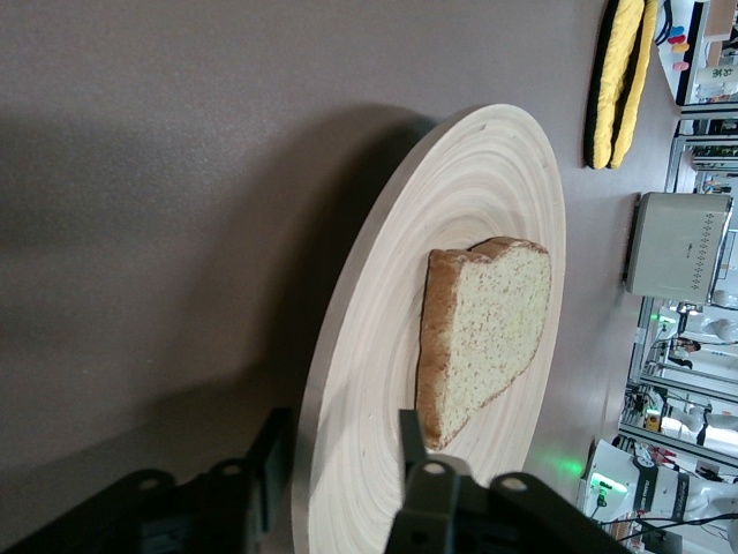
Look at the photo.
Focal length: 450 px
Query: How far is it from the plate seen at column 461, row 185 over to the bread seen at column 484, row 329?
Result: 8.9 cm.
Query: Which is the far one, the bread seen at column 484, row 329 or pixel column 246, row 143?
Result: The bread seen at column 484, row 329.
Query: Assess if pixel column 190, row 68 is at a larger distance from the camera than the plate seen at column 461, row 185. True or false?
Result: False.
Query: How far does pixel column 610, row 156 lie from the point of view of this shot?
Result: 60.2 cm.
